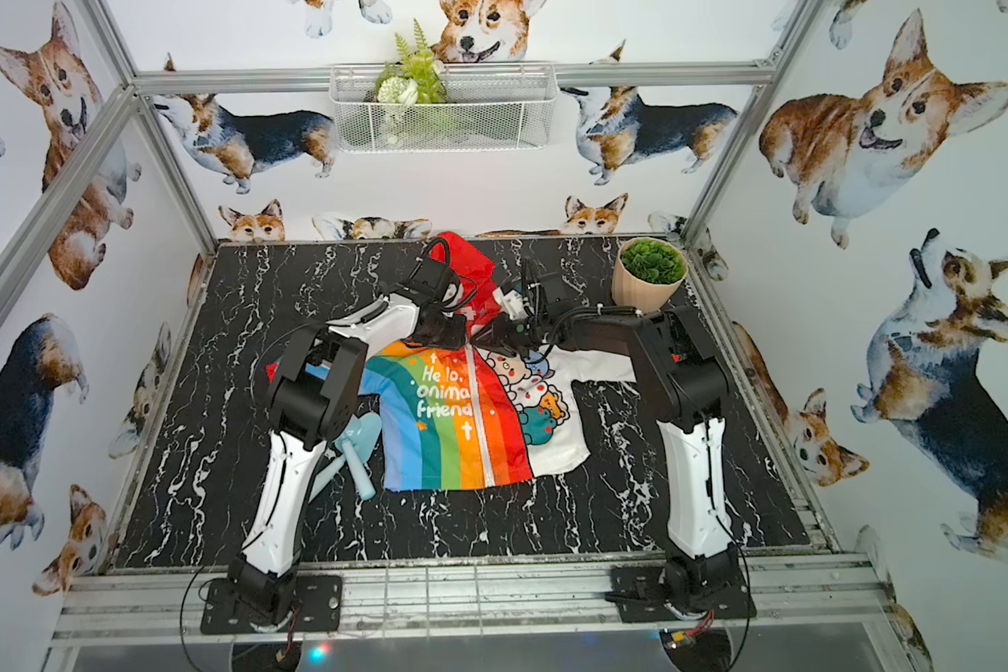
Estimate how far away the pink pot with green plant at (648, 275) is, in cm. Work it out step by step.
Actual size ≈ 14.4 cm
Endpoints: (612, 275), (685, 275)
Size in pixels = 685 - 612 = 73 px
Focal length ≈ 510 px
Distance from the camera = focal length × actual size / size in pixels = 510 × 14.4 / 73 = 100.6 cm
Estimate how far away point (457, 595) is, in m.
0.766
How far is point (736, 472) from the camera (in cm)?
87.7
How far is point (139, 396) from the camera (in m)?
0.969
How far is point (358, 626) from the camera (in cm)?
73.3
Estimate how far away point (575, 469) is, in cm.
86.6
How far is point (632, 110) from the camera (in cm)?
104.3
